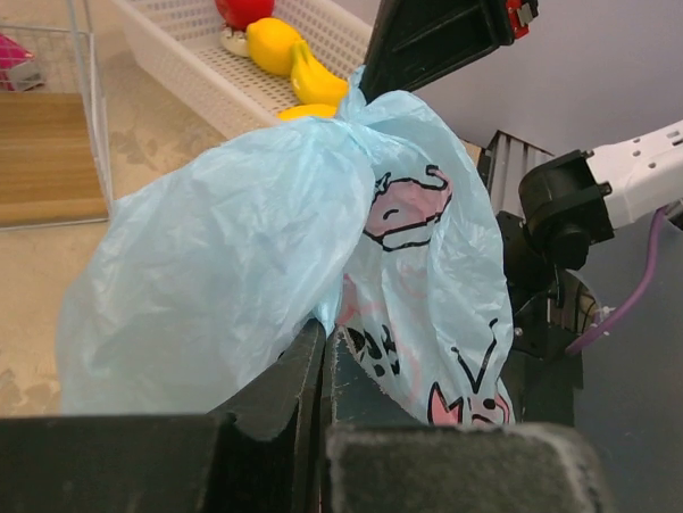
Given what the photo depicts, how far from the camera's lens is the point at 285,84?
0.63 meters

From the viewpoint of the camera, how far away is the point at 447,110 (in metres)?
0.70

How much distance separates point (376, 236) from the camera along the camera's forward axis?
171 millimetres

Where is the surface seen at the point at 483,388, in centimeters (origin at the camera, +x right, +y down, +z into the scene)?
(5.4, 5.0, 16.6)

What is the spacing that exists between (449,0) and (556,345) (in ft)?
1.17

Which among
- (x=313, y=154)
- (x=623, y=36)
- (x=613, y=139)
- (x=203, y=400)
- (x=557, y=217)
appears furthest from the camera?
(x=613, y=139)

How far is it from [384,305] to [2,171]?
16.74 inches

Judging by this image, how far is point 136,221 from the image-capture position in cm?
14.7

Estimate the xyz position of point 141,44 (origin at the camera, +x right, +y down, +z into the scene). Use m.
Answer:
(-0.234, -0.247, 0.520)

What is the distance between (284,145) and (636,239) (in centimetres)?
62.7

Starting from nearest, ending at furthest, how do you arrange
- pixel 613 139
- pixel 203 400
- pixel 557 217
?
1. pixel 203 400
2. pixel 557 217
3. pixel 613 139

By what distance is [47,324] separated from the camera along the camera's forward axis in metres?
0.35

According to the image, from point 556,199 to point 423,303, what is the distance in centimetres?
28.5

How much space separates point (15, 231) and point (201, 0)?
1.327ft

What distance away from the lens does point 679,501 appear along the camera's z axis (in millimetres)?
376

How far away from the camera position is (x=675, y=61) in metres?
0.55

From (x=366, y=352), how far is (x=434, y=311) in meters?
0.03

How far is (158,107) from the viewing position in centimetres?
54.3

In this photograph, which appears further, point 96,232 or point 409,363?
point 96,232

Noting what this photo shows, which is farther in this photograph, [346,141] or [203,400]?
[346,141]

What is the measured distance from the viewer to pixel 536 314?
0.46 meters

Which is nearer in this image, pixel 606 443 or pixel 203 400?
pixel 203 400

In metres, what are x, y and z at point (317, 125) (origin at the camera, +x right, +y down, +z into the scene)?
(-0.009, -0.051, 0.174)
